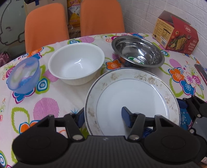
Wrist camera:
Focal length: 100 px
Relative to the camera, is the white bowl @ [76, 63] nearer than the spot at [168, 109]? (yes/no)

No.

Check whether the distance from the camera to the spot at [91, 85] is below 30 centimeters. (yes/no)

Yes.

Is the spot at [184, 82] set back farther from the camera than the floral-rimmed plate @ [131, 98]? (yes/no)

Yes.

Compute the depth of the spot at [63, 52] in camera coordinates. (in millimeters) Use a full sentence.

The z-distance from the camera to the spot at [63, 52] is 198 millimeters.

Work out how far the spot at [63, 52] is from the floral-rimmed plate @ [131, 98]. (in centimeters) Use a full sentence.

Measured point to point, the spot at [63, 52] and the floral-rimmed plate @ [131, 98] are 18.2 centimeters apart.

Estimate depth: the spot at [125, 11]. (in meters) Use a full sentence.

The z-distance from the camera to the spot at [125, 11] is 0.781 meters.

